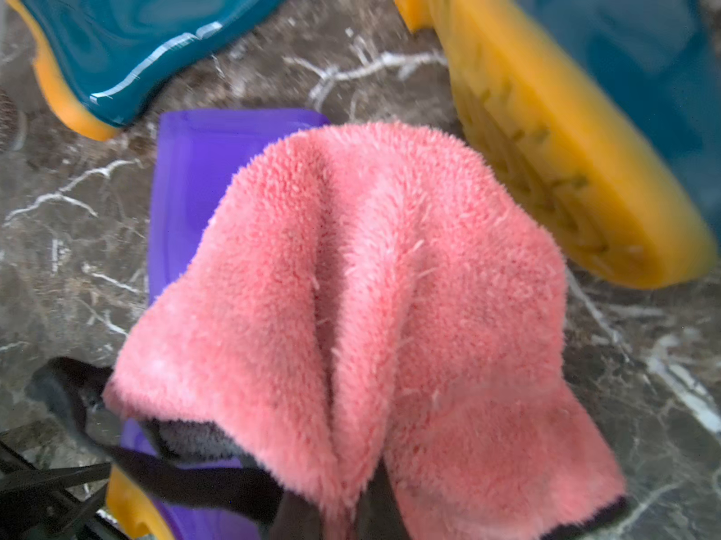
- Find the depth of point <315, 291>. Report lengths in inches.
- 3.3 inches
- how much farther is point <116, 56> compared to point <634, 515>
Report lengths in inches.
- 3.8 inches
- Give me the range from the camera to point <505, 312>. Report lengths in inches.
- 3.5 inches
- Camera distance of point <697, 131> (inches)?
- 3.4 inches
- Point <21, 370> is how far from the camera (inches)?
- 14.2 inches
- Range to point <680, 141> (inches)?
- 3.4 inches
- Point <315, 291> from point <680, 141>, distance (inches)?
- 4.1 inches
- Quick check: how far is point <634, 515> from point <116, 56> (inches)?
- 17.9 inches
